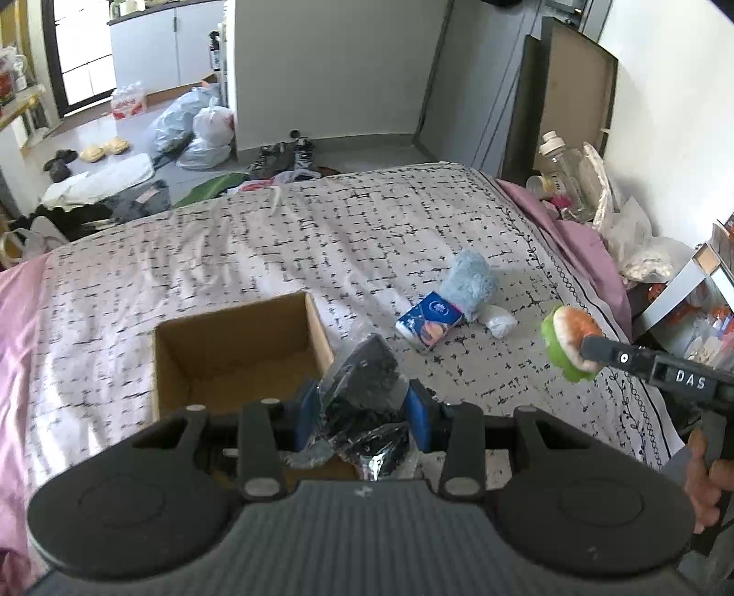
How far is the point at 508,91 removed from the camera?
1049mm

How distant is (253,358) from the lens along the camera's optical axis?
1.184 ft

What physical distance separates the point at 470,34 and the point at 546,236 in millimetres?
1162

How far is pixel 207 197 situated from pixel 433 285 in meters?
1.132

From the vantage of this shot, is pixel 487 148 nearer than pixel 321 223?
No

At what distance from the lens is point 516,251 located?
1.781 feet

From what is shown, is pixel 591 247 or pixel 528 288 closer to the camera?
pixel 528 288

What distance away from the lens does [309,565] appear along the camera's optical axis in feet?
0.134

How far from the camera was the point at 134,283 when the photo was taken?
1.396 ft

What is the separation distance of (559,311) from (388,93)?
5.188ft

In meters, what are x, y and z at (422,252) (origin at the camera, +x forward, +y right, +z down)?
(0.528, 0.094, -0.086)

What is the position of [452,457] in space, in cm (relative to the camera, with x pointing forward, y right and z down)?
(7.1, 2.1, 3.4)

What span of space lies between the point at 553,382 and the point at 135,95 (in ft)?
8.649

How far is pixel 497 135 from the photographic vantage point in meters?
1.192

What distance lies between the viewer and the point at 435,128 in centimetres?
152.5

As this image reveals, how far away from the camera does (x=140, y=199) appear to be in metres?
1.196

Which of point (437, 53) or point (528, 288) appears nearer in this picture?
point (528, 288)

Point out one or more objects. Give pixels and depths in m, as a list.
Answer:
- open cardboard box (238, 349): 0.341 m
- blue packet (429, 321): 0.423 m
- fluffy blue plush (470, 284): 0.411 m
